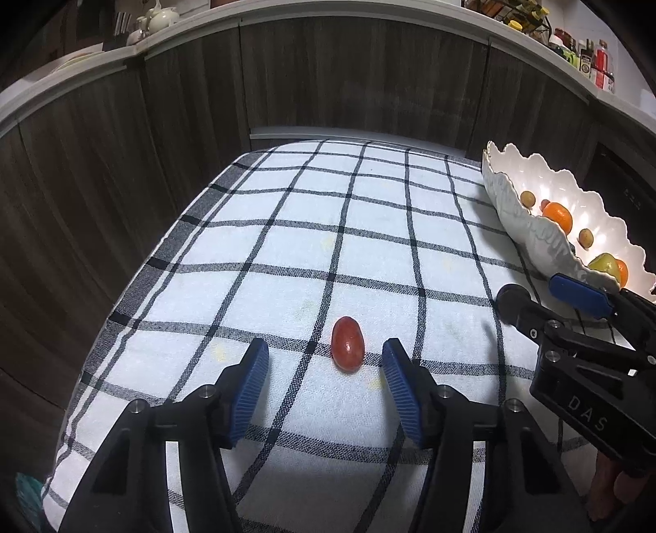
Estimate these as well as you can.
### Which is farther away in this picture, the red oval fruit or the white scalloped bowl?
the white scalloped bowl

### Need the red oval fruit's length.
approx. 3.1 centimetres

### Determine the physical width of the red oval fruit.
approx. 1.8 centimetres

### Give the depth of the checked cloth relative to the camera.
approx. 19.1 centimetres

